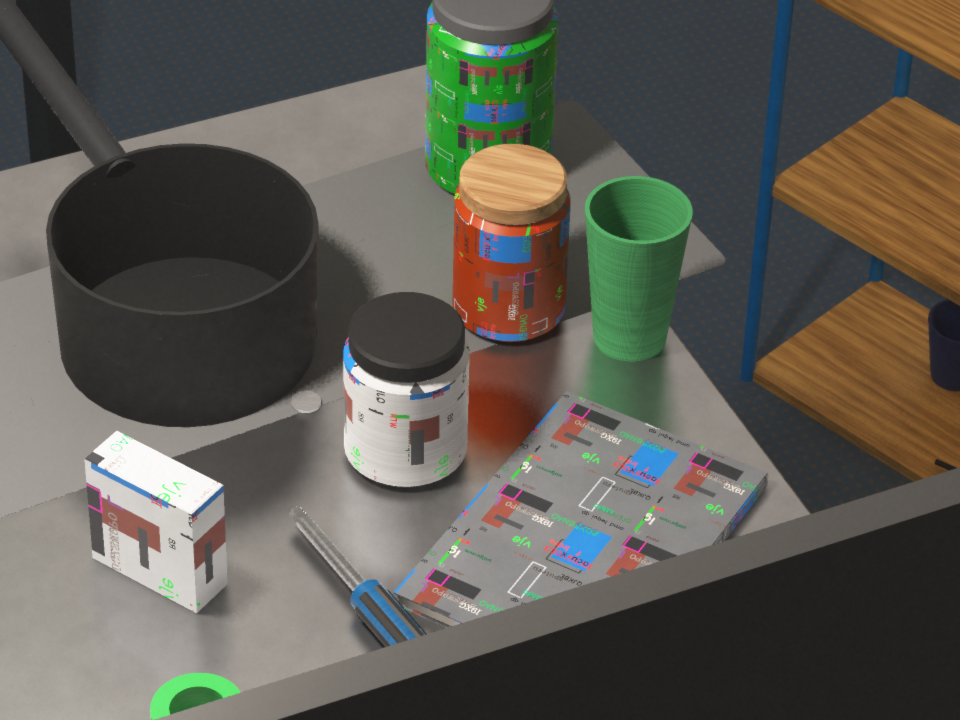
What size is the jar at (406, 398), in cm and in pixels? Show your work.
Real size ≈ 11.9 cm
Opposite edges: (406, 292), (406, 486)
Size in pixels = 486 - 292 = 194 px
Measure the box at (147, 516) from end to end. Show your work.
Real size ≈ 9.1 cm
Opposite edges: (87, 485), (225, 557)
Size in pixels = √((225 - 87)² + (557 - 485)²) = 156 px
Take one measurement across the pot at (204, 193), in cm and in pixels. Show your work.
Real size ≈ 15.9 cm
Opposite edges: (47, 223), (293, 177)
Size in pixels = √((293 - 47)² + (223 - 177)²) = 250 px
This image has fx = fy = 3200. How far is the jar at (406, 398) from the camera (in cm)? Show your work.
Depth = focal length · real size / size in pixels = 3200 · 11.9 / 194 = 196.3 cm
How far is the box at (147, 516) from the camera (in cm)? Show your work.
Depth = focal length · real size / size in pixels = 3200 · 9.1 / 156 = 186.7 cm
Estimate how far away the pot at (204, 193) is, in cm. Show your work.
Depth = focal length · real size / size in pixels = 3200 · 15.9 / 250 = 203.5 cm
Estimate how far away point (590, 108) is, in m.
3.820
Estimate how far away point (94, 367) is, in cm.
199.7
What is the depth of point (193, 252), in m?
2.121
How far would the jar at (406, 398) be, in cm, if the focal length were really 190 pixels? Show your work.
Depth = focal length · real size / size in pixels = 190 · 11.9 / 194 = 11.7 cm
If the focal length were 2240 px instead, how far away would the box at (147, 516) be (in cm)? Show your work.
Depth = focal length · real size / size in pixels = 2240 · 9.1 / 156 = 130.7 cm
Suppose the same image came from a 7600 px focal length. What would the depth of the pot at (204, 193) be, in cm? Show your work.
Depth = focal length · real size / size in pixels = 7600 · 15.9 / 250 = 483.4 cm
